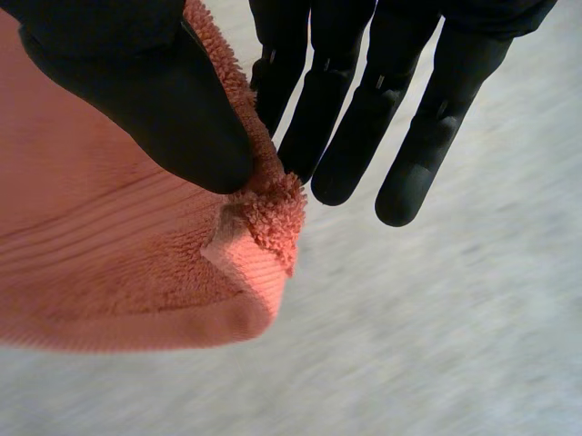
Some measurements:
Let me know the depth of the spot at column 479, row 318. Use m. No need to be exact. 0.61m.
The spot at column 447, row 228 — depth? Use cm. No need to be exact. 64cm.
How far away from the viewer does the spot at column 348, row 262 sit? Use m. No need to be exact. 0.58m.
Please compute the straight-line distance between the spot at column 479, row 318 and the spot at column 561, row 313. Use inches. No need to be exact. 7in.
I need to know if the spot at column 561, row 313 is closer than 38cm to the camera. No.
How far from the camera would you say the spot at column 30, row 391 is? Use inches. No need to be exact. 17in.
